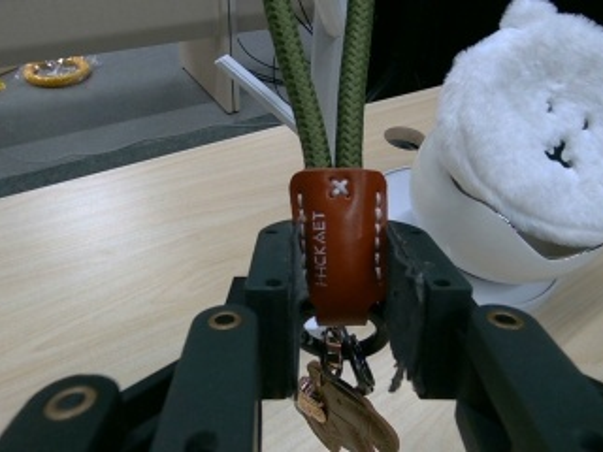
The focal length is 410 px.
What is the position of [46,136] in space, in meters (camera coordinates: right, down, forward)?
(-0.947, -0.332, 1.512)

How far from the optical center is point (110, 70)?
1.943m

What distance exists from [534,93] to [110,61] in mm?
2219

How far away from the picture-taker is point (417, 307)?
0.241 feet

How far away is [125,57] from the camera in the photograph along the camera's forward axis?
207.4cm

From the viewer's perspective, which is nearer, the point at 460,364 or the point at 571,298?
the point at 460,364

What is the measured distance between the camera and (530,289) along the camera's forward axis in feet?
0.957

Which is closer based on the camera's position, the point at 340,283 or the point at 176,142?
the point at 340,283

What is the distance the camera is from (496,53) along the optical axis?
226mm

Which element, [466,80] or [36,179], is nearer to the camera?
[466,80]

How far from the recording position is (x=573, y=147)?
0.781ft

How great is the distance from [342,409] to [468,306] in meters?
0.037

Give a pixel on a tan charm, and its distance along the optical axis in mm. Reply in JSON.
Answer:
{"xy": [345, 415], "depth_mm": 88}

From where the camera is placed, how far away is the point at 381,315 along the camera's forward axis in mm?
90

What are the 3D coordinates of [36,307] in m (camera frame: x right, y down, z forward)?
(-0.173, 0.054, 0.266)

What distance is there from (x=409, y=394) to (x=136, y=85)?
195.9 centimetres

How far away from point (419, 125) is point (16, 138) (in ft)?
5.146

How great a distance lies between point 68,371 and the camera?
0.237 meters
